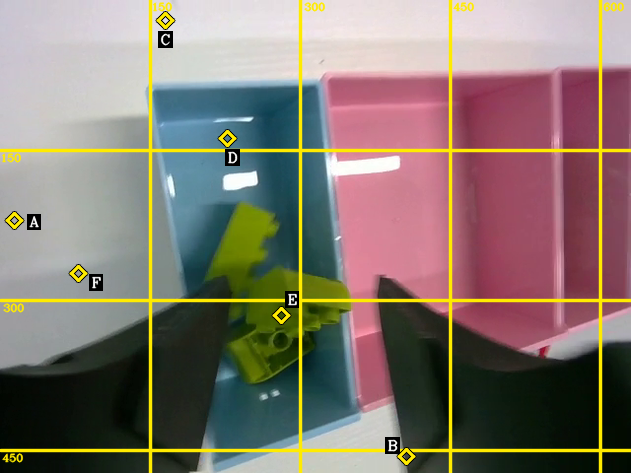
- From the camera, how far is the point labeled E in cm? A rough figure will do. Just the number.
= 18
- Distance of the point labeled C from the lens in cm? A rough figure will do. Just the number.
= 21
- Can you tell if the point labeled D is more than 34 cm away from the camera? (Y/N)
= N.
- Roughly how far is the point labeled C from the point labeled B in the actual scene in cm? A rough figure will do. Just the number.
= 23
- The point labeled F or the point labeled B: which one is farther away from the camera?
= point labeled F
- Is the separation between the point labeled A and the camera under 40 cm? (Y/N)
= Y.
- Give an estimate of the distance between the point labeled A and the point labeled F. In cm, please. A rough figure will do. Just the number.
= 4
